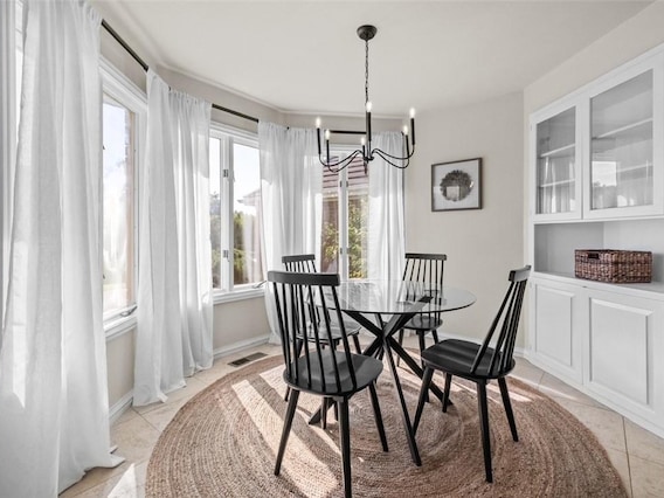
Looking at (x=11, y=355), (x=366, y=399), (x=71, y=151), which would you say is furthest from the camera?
(x=366, y=399)

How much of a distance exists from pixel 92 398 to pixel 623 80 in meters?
3.71

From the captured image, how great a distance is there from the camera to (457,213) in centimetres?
388

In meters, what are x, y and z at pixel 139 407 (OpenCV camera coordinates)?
(-1.32, 1.09, 2.52)

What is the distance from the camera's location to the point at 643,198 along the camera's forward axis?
219 centimetres

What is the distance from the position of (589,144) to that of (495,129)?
112 cm

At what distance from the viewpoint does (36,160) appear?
1541 millimetres

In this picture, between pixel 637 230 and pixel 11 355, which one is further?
pixel 637 230

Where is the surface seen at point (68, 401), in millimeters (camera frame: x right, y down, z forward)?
(-1275, 739, 1787)

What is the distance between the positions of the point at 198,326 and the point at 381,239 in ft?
7.16

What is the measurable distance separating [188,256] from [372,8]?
7.52ft

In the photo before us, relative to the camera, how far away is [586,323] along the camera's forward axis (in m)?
2.59

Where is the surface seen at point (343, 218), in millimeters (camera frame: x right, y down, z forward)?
(139, -373, 4307)

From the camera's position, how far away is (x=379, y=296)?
2329 millimetres

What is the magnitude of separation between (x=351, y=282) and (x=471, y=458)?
4.98 feet

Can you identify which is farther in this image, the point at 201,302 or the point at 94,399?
the point at 201,302

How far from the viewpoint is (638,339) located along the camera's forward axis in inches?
86.0

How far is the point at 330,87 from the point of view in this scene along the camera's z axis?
341 centimetres

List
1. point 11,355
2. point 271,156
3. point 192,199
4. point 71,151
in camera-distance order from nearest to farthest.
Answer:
point 11,355 < point 71,151 < point 192,199 < point 271,156

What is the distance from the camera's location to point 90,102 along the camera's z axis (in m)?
1.97

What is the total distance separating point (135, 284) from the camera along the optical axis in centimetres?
275

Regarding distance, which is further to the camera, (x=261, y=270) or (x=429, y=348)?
(x=261, y=270)

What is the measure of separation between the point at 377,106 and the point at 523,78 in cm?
145
